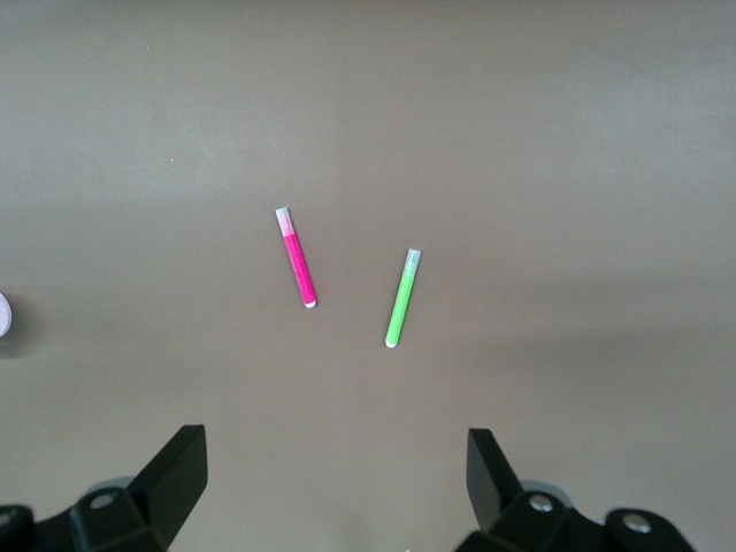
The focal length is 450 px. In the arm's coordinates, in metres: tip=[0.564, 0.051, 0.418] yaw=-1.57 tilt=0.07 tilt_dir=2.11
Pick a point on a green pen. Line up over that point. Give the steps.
Green pen: pixel (412, 258)
Going straight down, the gripper lands at: (378, 274)
Error right in the image: about 0.043 m
Error up in the image: about 0.022 m
Image right, in the arm's axes = (cos(yaw), sin(yaw)) = (cos(-1.57), sin(-1.57)) = (0.001, -1.000)
Image up, in the arm's axes = (-sin(yaw), cos(yaw)) = (1.000, 0.001)
Move = error right * image right + error up * image up = 0.043 * (0.001, -1.000) + 0.022 * (1.000, 0.001) = (0.022, -0.043) m
Target = tip + move = (0.564, 0.051) + (0.022, -0.043) = (0.586, 0.008) m
Distance to move = sqrt(0.022^2 + (-0.043)^2) = 0.048 m
Lined up before moving (within 0.02 m)? 0.048 >= 0.02, so no
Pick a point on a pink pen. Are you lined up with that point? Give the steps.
Pink pen: pixel (282, 213)
Going straight down, the gripper lands at: (378, 274)
Error right in the image: about -0.121 m
Error up in the image: about 0.080 m
Image right, in the arm's axes = (cos(yaw), sin(yaw)) = (cos(-1.57), sin(-1.57)) = (0.001, -1.000)
Image up, in the arm's axes = (-sin(yaw), cos(yaw)) = (1.000, 0.001)
Move = error right * image right + error up * image up = -0.121 * (0.001, -1.000) + 0.080 * (1.000, 0.001) = (0.080, 0.121) m
Target = tip + move = (0.564, 0.051) + (0.080, 0.121) = (0.644, 0.172) m
Distance to move = sqrt(0.080^2 + 0.121^2) = 0.145 m
Lined up (within 0.02 m)? 0.145 >= 0.02, so no
